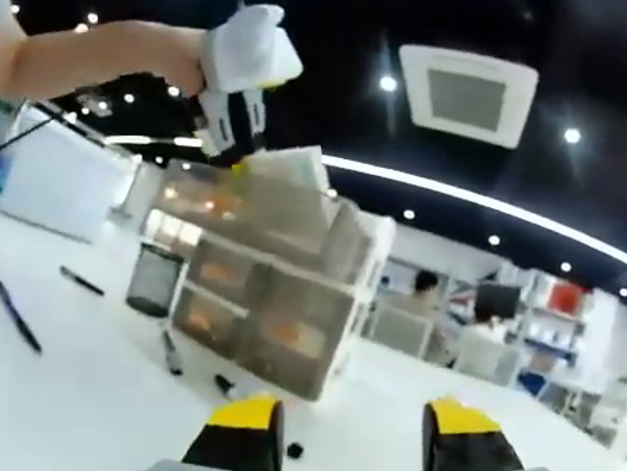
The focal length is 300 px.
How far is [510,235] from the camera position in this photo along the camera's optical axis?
406.2 cm

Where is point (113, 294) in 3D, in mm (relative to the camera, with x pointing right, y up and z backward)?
(-333, -84, -401)

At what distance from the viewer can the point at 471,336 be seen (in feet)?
5.653

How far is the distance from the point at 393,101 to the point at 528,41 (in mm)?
1458

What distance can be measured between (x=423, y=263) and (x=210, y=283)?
516.3 centimetres

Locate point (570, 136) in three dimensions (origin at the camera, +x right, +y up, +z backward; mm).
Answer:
(1979, 877, -1601)

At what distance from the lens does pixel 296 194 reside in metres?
0.238

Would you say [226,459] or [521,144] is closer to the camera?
[226,459]

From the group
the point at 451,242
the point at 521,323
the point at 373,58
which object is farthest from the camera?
the point at 451,242

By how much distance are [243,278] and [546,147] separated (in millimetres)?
2942

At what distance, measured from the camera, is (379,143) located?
3.381 meters

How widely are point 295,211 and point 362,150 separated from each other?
366.8 cm

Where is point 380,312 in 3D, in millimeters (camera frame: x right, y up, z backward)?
(506, -586, -2167)

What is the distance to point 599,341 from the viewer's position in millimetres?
3028

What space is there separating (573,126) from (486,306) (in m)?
1.952

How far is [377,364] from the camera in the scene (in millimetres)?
674

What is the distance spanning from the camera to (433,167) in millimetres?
3349

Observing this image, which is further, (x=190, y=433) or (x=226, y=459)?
(x=190, y=433)

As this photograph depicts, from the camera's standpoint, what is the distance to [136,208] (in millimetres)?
5670

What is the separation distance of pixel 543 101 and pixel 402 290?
399.6 cm

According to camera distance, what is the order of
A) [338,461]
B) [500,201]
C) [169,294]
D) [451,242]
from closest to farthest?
[338,461] → [169,294] → [500,201] → [451,242]

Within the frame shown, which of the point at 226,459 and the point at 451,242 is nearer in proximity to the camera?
the point at 226,459

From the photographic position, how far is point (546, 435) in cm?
32.2
